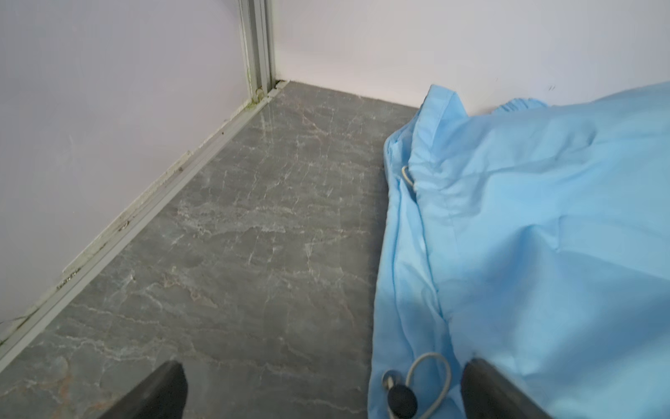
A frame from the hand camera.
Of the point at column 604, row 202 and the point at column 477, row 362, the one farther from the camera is the point at column 604, row 202.
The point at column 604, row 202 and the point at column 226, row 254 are 285 mm apart.
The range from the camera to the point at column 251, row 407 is 152 mm.
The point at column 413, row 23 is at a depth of 374 mm.
